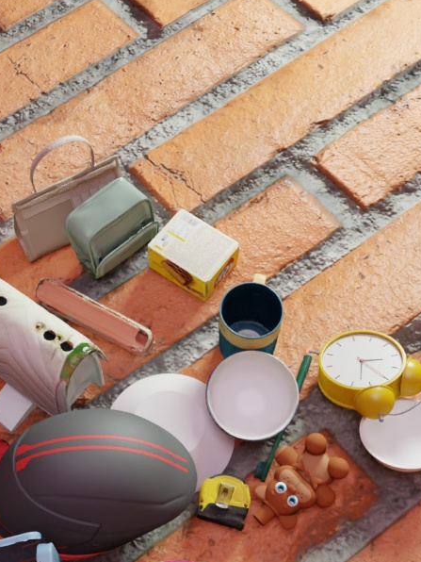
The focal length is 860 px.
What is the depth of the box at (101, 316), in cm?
123.5
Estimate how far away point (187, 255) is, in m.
1.216
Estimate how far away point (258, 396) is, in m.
1.099
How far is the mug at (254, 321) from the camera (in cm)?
116.5
